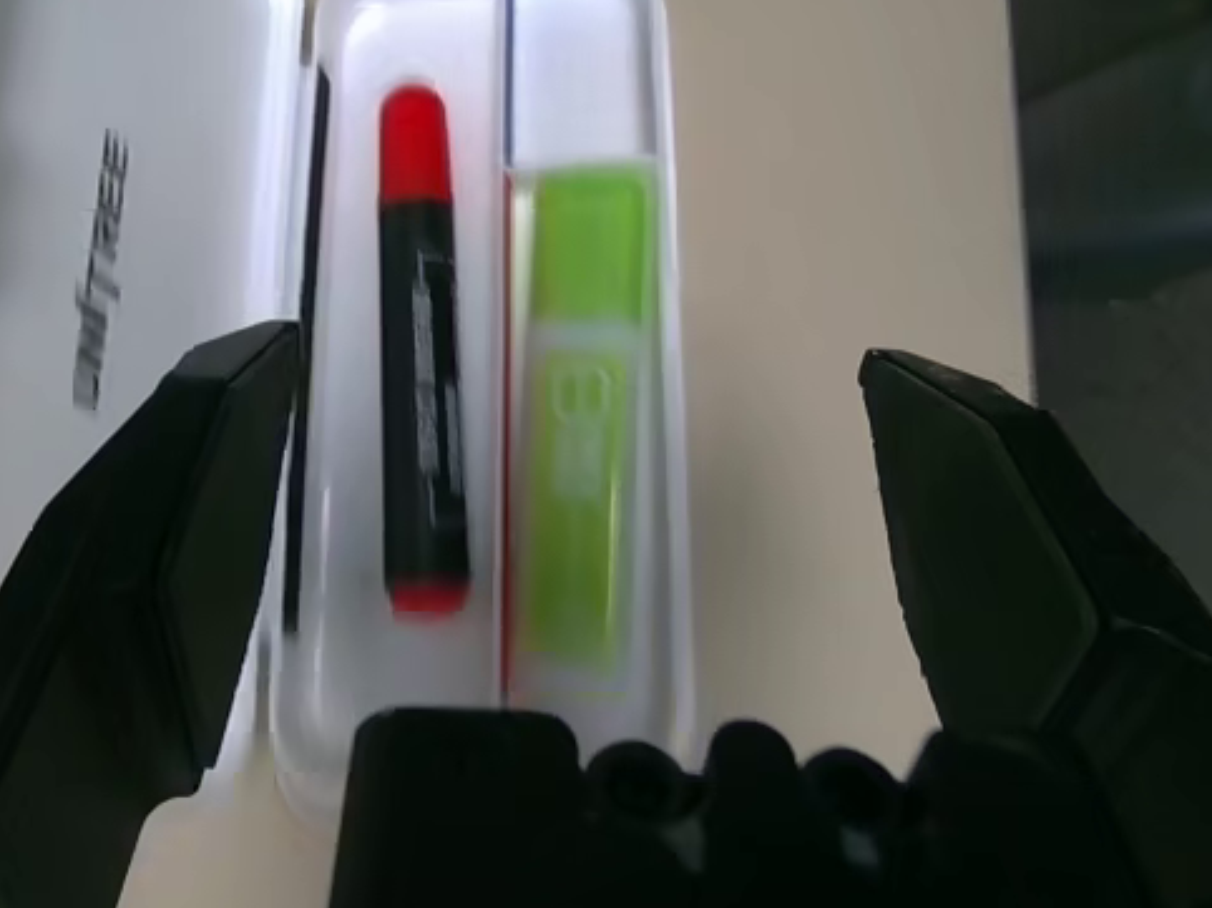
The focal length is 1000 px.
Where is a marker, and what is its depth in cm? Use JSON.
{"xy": [418, 386], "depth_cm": 21.5}
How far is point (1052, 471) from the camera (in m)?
0.086
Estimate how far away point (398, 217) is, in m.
0.228
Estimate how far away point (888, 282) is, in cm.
21.9
